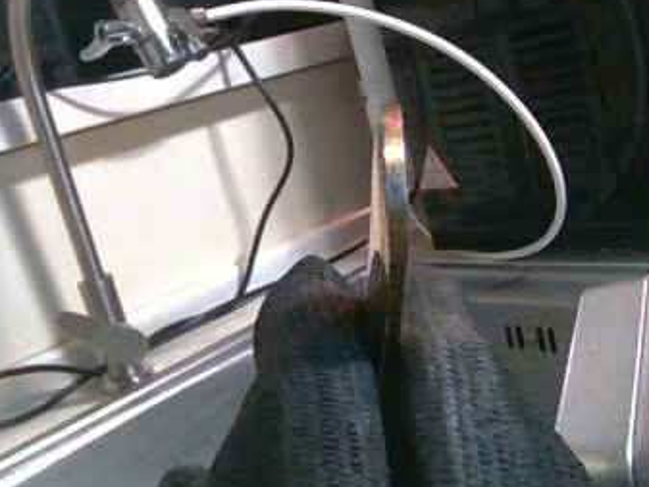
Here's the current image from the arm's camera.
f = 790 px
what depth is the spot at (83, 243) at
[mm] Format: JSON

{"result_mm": 596}

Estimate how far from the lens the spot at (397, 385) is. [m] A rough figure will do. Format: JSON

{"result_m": 0.07}

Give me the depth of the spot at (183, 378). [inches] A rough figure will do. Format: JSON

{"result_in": 24}

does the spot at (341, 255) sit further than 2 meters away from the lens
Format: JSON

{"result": false}

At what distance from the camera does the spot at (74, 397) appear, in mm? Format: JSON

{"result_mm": 623}

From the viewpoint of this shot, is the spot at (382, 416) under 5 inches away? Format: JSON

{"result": true}

